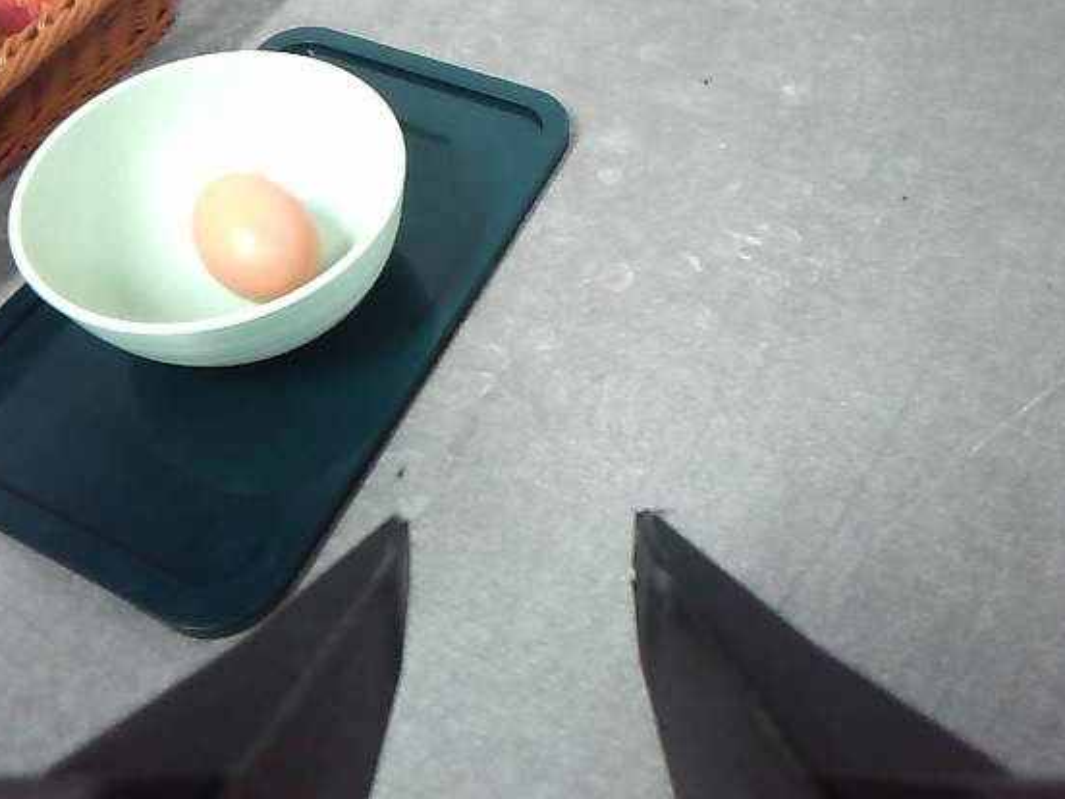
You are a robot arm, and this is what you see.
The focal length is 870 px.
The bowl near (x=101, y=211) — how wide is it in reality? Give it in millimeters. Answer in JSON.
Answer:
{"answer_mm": 131}
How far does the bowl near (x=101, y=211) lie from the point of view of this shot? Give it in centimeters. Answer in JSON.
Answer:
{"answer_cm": 32.5}
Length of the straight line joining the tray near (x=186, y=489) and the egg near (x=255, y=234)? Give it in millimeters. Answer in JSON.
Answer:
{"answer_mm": 92}
